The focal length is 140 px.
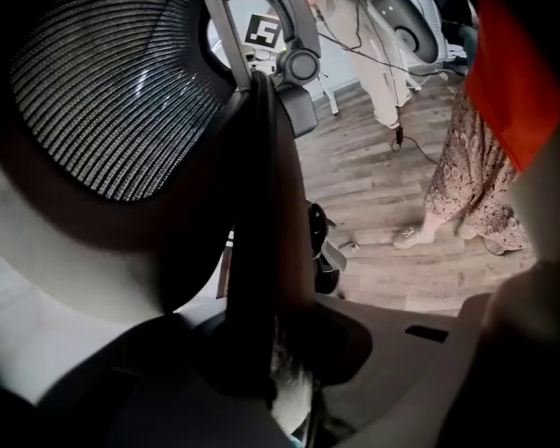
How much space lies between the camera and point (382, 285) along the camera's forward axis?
66.7 centimetres

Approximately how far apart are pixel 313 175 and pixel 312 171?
4.5 cm

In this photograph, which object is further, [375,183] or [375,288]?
[375,183]

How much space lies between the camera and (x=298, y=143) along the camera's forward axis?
4.817 feet

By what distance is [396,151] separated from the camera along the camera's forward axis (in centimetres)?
77.9

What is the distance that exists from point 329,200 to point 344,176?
0.745 ft

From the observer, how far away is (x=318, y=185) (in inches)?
45.18

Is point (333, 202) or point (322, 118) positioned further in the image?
point (322, 118)

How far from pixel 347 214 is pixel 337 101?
142.2 centimetres

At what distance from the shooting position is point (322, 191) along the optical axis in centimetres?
111.1

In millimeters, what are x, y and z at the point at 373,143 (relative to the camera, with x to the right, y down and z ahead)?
(748, -646, 909)

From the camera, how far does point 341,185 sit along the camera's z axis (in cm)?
101.6

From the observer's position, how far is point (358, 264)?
0.795m

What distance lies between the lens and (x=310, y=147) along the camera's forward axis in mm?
1330

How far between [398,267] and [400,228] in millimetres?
227

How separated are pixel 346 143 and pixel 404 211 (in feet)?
2.505

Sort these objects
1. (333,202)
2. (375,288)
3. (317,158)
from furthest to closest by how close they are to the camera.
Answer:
(317,158)
(333,202)
(375,288)

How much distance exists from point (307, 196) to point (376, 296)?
901 mm

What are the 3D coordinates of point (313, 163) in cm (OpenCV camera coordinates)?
(31.8, -57.7, 125.3)

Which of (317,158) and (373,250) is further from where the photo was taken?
(317,158)

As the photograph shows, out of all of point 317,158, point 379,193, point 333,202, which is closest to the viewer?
point 379,193

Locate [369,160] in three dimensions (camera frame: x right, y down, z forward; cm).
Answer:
(68.0, -47.9, 90.5)

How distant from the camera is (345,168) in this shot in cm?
102.3
